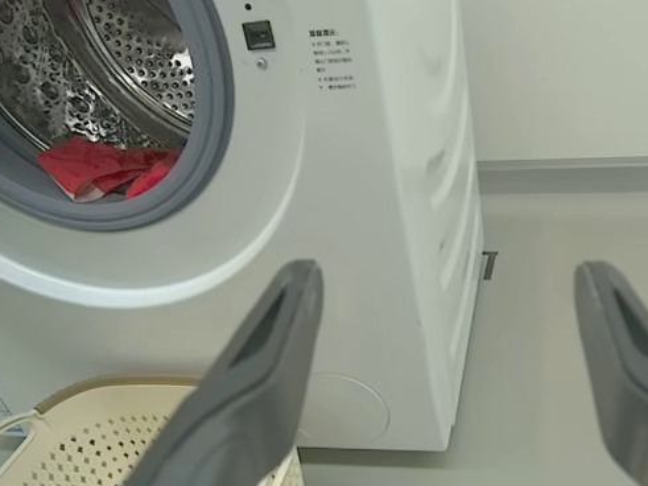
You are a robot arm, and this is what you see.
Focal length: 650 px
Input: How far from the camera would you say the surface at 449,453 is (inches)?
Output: 28.8 in.
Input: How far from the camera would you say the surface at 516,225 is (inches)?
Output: 45.6 in.
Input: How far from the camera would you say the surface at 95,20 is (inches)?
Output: 35.6 in.
